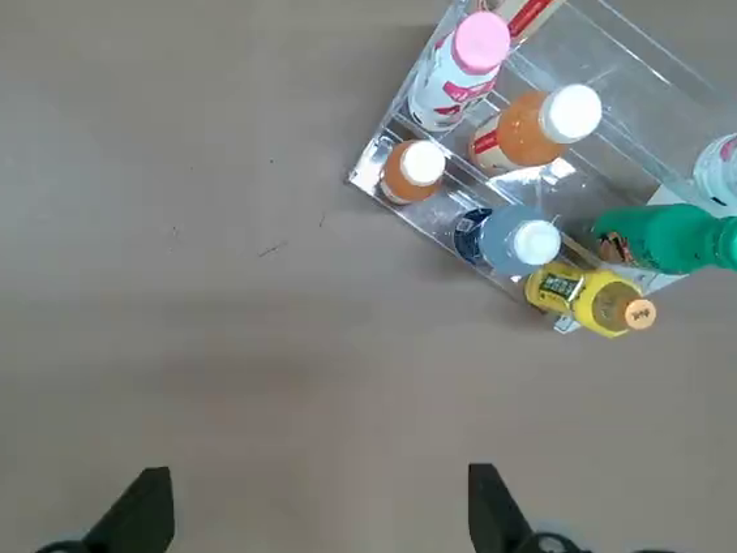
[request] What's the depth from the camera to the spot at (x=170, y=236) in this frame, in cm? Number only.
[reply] 65.6
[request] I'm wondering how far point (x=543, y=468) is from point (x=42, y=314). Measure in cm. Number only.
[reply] 71.9
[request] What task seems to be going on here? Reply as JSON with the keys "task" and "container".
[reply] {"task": "picking bottles from or placing bottles into a container", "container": "clear plastic bin"}
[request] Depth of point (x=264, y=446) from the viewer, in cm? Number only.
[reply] 68.9
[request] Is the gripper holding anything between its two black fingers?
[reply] No, nothing is held.
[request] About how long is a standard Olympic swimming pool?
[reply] 50 metres
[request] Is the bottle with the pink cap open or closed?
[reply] Closed
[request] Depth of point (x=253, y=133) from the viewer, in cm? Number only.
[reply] 64.7
